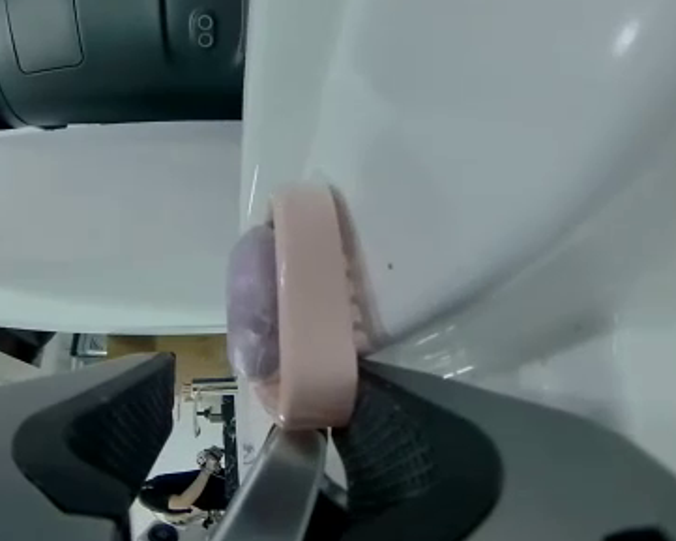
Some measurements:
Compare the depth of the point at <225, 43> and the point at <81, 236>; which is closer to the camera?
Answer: the point at <81, 236>
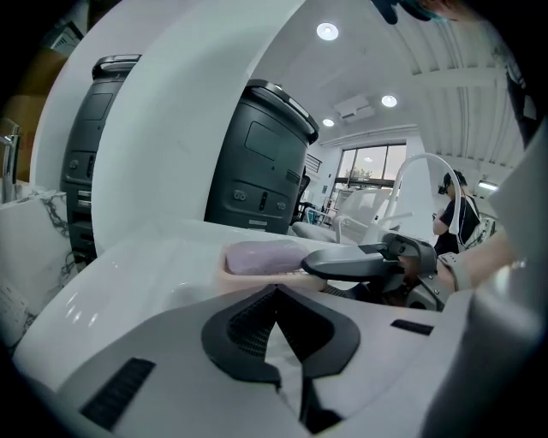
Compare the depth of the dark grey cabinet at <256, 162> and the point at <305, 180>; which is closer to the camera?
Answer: the dark grey cabinet at <256, 162>
